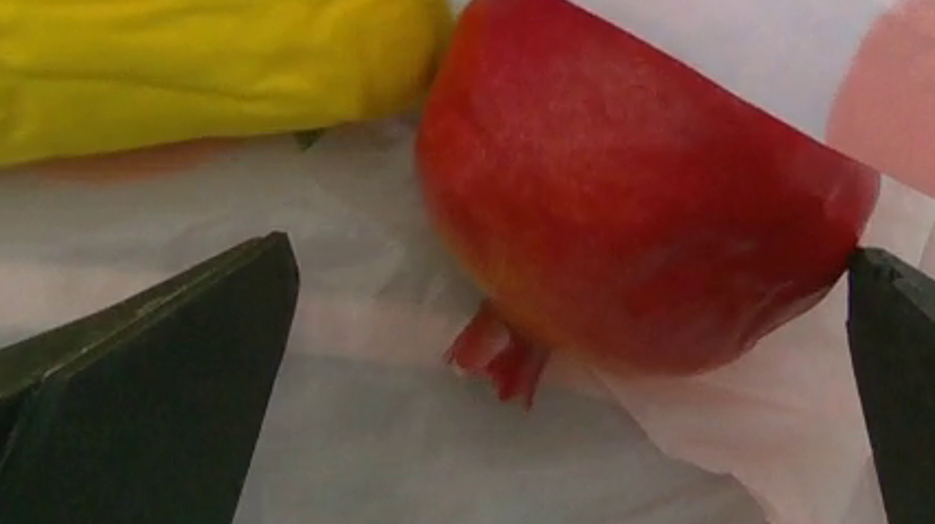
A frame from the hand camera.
Sweeping across the picture rightward, which of the yellow banana or the red apple gets touched first? the yellow banana
Does nudging the red apple on its left side, as the camera sees it, move it closer or farther, relative to the yellow banana? farther
If you spun the picture half a turn, which of the red apple or the yellow banana would sit higher in the frame? the red apple
